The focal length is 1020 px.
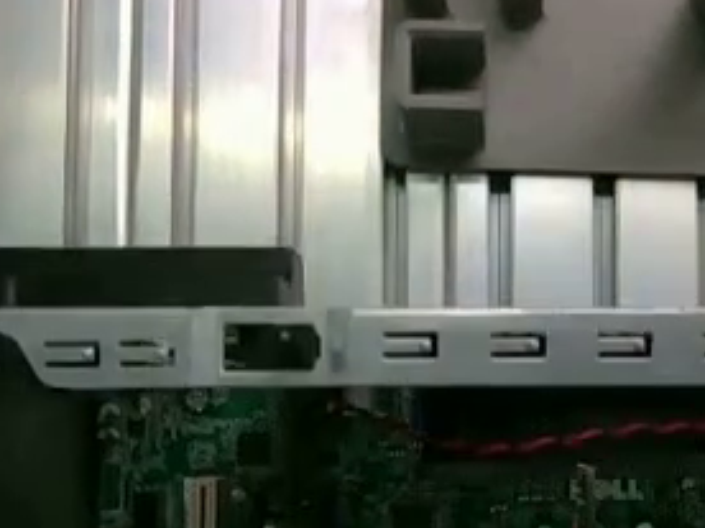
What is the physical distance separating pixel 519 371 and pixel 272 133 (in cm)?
21.5

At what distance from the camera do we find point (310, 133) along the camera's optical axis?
15.66 inches

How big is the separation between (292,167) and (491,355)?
205 millimetres

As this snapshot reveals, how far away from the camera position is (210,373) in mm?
214

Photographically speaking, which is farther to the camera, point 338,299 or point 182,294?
point 338,299

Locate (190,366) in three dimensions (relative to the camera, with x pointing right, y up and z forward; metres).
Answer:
(-0.033, -0.021, 0.215)

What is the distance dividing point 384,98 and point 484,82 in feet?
0.12

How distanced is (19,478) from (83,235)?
108mm

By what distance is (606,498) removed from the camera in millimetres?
348

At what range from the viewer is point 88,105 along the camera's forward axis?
0.41m

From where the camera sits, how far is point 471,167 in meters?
0.39

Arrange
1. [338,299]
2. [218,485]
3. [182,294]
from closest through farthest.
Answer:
[182,294]
[218,485]
[338,299]

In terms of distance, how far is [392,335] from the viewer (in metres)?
0.21

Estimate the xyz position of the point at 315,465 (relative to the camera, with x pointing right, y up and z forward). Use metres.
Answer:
(-0.012, -0.066, 0.331)

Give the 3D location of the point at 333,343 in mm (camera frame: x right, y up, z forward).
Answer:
(-4, -16, 212)

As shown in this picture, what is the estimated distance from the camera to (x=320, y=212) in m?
0.39

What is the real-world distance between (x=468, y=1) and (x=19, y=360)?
235 mm

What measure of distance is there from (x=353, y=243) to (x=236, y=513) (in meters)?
0.11

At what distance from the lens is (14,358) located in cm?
22.7

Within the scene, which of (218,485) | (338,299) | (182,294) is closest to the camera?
(182,294)

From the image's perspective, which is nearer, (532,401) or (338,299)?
(532,401)

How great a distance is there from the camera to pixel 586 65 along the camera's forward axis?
0.39 metres

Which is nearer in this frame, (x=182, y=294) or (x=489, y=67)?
(x=182, y=294)
